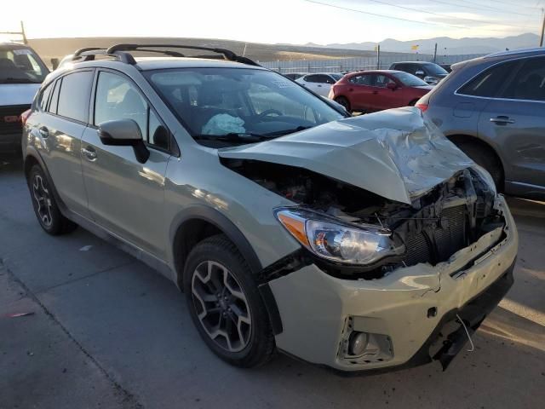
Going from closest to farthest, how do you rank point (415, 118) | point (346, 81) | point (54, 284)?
1. point (415, 118)
2. point (54, 284)
3. point (346, 81)

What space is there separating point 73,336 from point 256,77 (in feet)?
7.77

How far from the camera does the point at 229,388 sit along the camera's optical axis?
2.63 meters

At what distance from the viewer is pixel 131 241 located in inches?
138

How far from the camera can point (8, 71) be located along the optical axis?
881 cm

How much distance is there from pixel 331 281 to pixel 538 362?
1557 millimetres

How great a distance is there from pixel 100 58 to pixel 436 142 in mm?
2991

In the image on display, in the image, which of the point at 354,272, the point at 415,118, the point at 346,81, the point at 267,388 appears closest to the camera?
the point at 354,272

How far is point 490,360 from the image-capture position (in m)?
2.78

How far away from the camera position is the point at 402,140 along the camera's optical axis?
2740 mm

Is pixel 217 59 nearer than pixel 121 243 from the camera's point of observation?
No

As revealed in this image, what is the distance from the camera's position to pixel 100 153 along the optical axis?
3.55 m

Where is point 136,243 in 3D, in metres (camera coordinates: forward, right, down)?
(3.44, -0.99, 0.28)

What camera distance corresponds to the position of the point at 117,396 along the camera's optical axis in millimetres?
2598

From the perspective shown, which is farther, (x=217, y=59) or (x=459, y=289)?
(x=217, y=59)

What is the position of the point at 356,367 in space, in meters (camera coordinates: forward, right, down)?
(2.20, 0.39, 0.76)

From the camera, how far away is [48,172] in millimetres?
4492

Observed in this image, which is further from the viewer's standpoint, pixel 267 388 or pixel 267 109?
pixel 267 109

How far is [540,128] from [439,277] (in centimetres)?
320

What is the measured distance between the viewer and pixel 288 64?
4031cm

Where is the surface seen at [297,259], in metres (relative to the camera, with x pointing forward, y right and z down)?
(2.19, 0.12, 0.26)

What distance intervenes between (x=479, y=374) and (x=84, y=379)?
7.43 ft

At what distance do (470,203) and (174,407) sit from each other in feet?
6.60
